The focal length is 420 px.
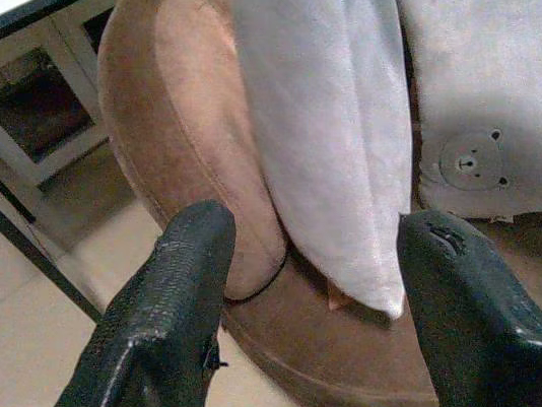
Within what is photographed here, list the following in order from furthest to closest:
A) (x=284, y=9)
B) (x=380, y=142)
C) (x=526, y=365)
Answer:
(x=380, y=142) → (x=284, y=9) → (x=526, y=365)

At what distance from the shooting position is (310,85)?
0.346 m

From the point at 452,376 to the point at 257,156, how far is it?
483mm

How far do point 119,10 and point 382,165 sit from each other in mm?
413

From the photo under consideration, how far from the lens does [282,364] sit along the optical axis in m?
0.563

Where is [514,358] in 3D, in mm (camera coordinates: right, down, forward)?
(35, 22, 59)

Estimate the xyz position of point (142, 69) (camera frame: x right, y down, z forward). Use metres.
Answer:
(-0.153, -0.160, 0.492)

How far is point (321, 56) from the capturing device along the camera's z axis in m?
0.332

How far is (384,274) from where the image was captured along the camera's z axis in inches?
17.21

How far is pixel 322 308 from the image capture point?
1.842 feet

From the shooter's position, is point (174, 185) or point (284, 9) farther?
point (174, 185)

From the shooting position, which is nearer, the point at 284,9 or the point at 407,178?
the point at 284,9

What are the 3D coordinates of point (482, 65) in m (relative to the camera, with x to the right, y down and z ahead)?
(0.243, -0.159, 0.463)

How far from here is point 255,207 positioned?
0.508m

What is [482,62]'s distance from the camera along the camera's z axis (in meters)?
0.463

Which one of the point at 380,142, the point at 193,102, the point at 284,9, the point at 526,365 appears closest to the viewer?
the point at 526,365

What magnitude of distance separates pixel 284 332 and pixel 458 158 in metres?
0.319

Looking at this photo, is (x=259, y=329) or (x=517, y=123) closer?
(x=517, y=123)

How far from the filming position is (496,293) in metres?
0.064

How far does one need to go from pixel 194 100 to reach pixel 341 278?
268 mm

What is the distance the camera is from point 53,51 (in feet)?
3.807

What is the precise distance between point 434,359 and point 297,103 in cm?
30.1

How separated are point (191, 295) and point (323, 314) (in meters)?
0.516
